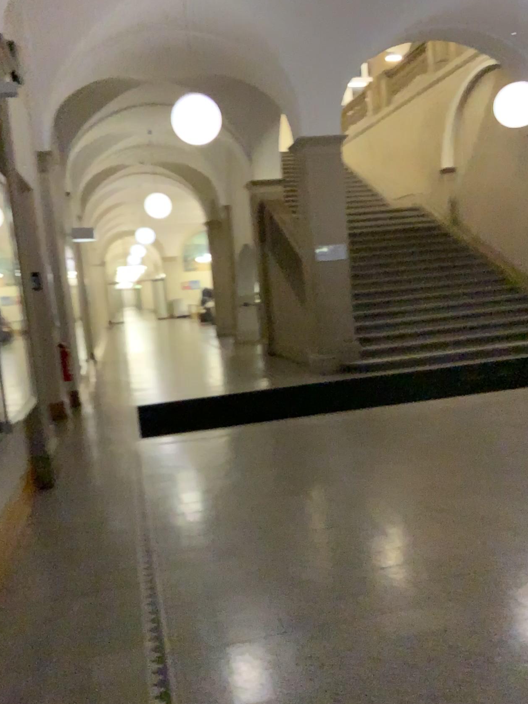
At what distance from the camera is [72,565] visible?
347cm

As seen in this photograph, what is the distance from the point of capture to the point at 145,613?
114 inches

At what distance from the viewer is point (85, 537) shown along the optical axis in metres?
3.87

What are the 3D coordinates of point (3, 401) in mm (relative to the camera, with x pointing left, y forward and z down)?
(1388, 3602, 266)

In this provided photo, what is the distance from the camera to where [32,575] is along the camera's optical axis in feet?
11.1

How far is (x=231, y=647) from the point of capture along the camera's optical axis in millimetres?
2558

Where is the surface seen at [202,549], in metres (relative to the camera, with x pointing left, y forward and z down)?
(0.32, 3.54, 1.04)

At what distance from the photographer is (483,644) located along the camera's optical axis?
2.45m

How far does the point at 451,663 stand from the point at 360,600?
56cm

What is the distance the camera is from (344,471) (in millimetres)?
4922

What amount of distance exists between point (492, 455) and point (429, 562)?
1897 mm

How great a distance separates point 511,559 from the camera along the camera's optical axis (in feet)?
10.3

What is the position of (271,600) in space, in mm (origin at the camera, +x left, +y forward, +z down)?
(-34, 2912, 1075)

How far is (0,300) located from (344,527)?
2.22 meters

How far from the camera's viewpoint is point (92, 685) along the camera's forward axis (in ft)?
7.86
